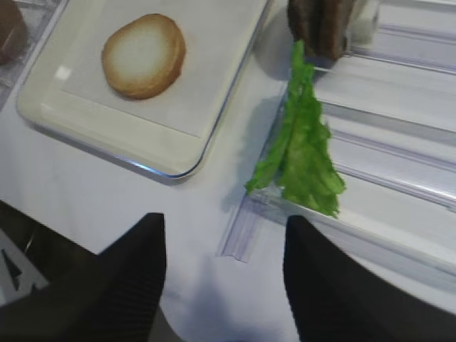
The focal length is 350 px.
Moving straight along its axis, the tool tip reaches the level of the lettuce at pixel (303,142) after 11.6 cm.
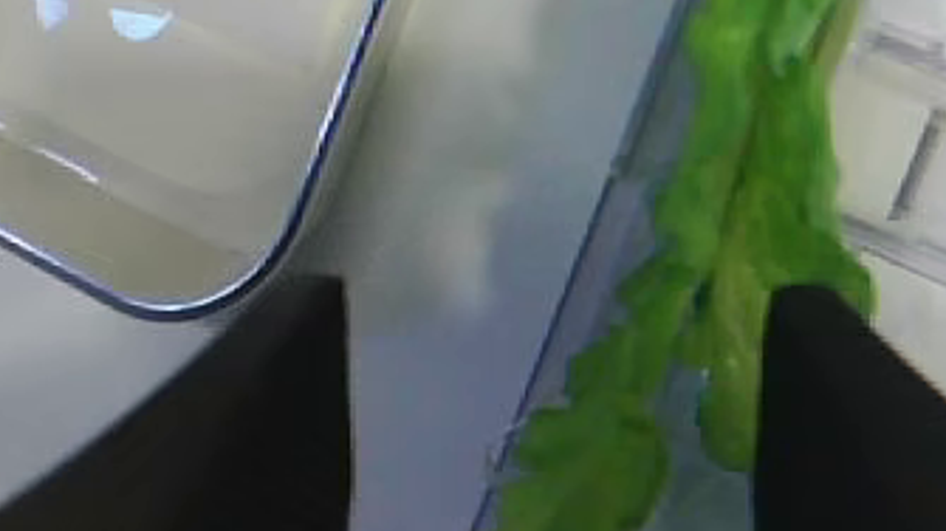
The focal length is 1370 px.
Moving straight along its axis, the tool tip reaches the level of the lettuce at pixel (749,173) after 2.7 cm.
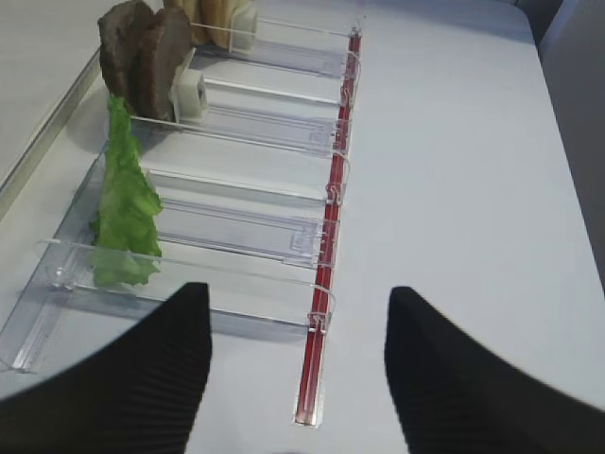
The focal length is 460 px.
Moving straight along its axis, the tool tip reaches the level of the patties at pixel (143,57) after 22.6 cm.
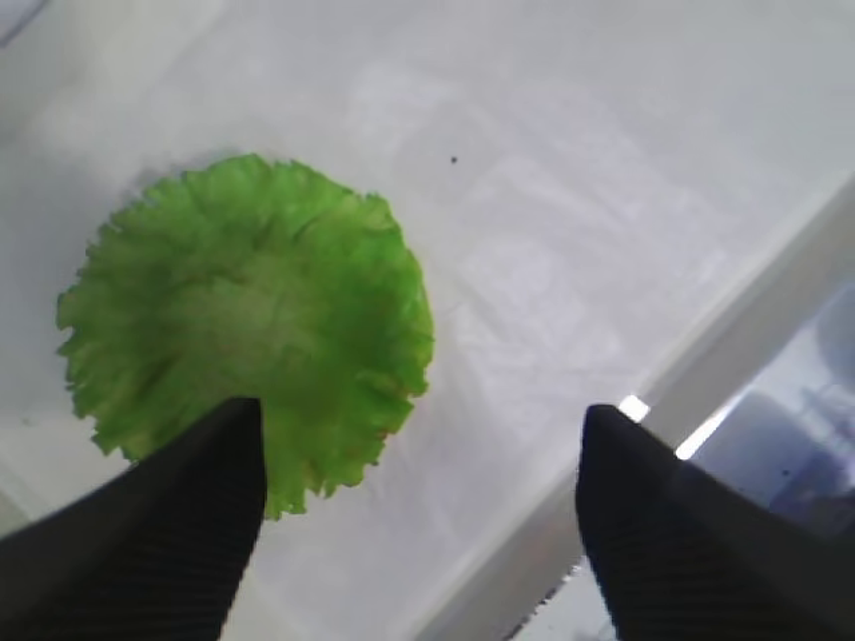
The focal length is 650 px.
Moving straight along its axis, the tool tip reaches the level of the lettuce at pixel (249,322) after 8.7 cm.
